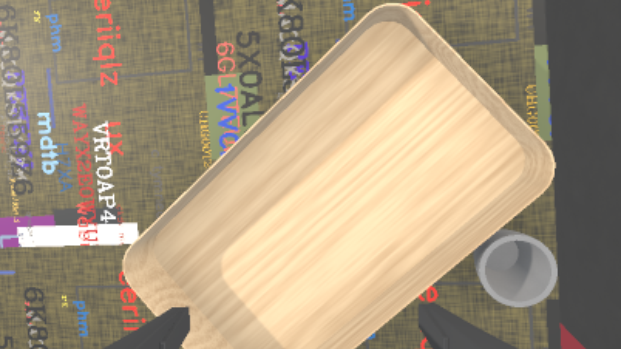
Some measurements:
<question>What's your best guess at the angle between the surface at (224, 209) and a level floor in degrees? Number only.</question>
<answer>0</answer>
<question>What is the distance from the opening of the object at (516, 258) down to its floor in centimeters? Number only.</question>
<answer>4.2</answer>
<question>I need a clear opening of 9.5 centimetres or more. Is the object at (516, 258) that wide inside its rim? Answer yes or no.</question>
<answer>No</answer>
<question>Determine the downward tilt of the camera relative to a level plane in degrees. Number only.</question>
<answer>79</answer>
